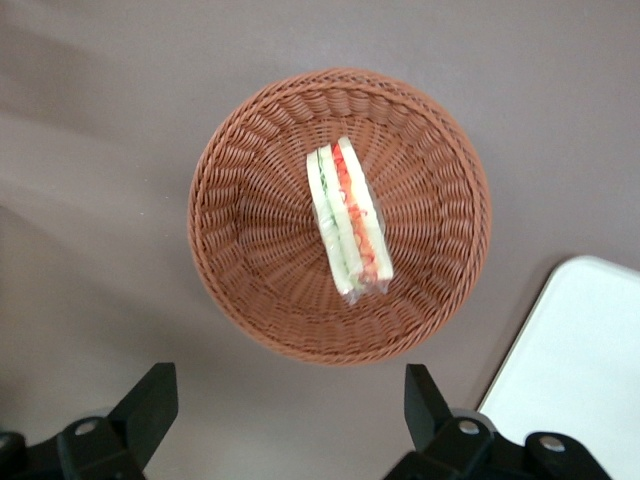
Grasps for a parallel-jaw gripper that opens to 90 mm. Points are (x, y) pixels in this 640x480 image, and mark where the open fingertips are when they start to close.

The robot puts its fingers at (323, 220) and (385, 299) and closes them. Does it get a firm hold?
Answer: No

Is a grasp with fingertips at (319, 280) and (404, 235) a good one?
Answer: Yes

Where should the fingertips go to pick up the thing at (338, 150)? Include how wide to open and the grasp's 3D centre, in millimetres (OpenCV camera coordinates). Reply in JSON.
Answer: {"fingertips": [[309, 254], [399, 217]], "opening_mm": 83, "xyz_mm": [26, -8, 332]}

